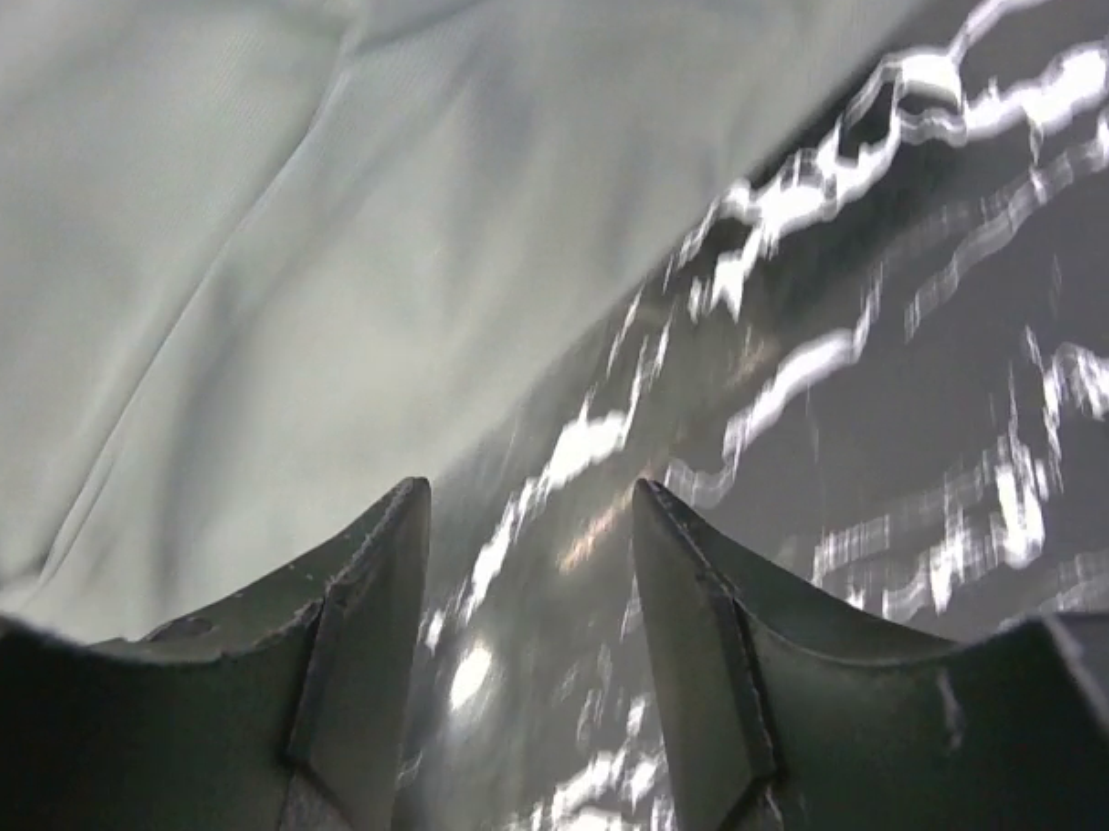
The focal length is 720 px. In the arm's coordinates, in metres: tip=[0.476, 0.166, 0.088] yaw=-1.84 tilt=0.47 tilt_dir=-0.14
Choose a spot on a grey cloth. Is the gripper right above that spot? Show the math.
Grey cloth: at (287, 210)
Where the gripper would land: (549, 358)
Error right in the image: about -0.077 m
Error up in the image: about 0.046 m
Image right, in the arm's axes = (cos(yaw), sin(yaw)) = (cos(-1.84), sin(-1.84)) = (-0.266, -0.964)
Image up, in the arm's axes = (-sin(yaw), cos(yaw)) = (0.964, -0.266)
Move = error right * image right + error up * image up = -0.077 * (-0.266, -0.964) + 0.046 * (0.964, -0.266) = (0.065, 0.062) m
Target = tip + move = (0.476, 0.166) + (0.065, 0.062) = (0.541, 0.228) m
Length of the move = sqrt(0.065^2 + 0.062^2) = 0.090 m
Lined up (within 0.02 m)? 0.090 >= 0.02, so no
